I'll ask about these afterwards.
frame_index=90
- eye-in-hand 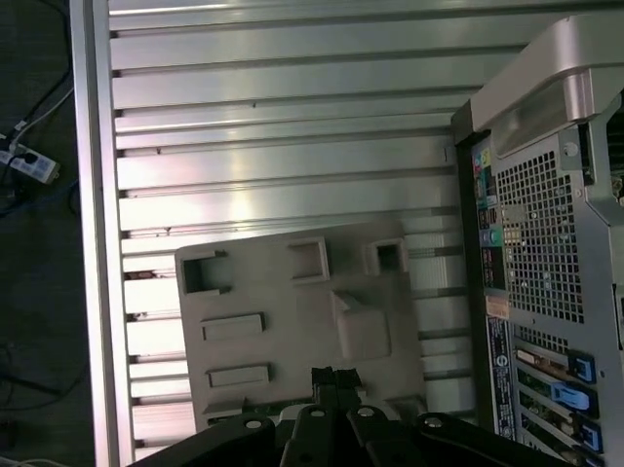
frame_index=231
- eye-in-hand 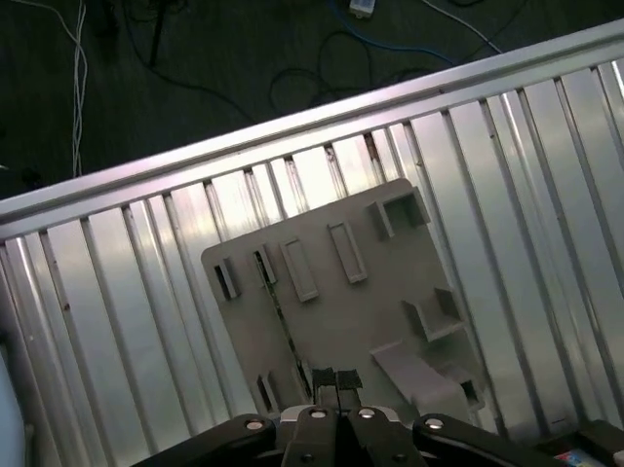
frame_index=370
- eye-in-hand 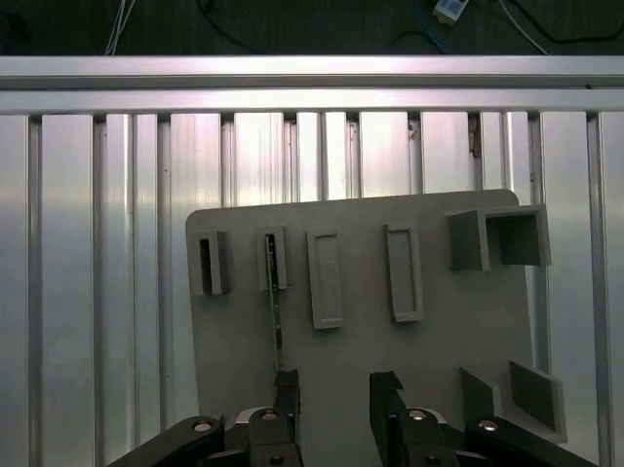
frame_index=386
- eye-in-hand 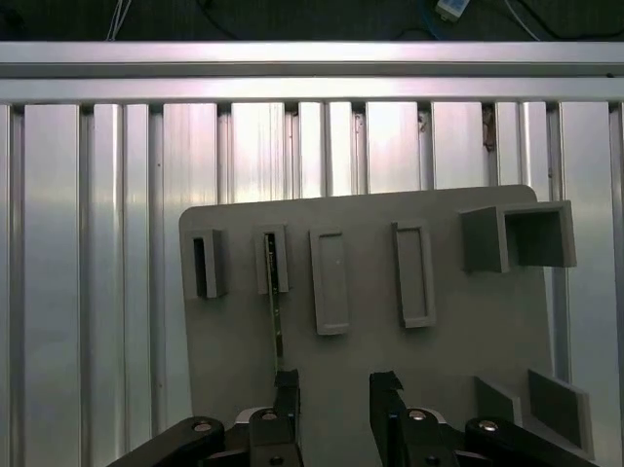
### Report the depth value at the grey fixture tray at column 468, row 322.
21.9 cm.

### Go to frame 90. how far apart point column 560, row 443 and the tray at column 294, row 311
23.3 cm.

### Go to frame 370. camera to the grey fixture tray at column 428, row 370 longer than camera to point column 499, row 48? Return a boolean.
False

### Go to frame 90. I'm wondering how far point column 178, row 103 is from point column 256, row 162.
9.6 cm.

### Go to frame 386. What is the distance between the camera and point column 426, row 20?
107.8 cm.

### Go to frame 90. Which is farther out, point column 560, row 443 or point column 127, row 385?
Point column 127, row 385.

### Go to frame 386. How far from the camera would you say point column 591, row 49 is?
23.4 cm.

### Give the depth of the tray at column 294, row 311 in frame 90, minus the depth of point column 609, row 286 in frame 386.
12.9 cm.

